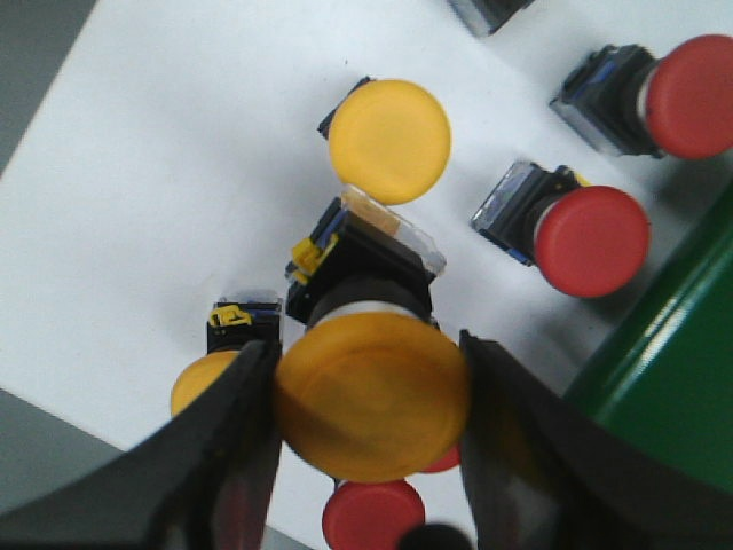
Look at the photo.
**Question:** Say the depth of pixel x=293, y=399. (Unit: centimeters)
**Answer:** 10.5cm.

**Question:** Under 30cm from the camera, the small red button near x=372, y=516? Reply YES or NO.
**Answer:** YES.

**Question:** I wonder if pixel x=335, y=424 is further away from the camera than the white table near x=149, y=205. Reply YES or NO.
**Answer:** NO.

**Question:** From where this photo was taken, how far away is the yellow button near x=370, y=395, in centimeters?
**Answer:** 10.5cm.

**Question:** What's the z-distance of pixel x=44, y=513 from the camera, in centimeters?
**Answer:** 5.6cm.

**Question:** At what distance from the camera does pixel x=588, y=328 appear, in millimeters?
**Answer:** 281mm.

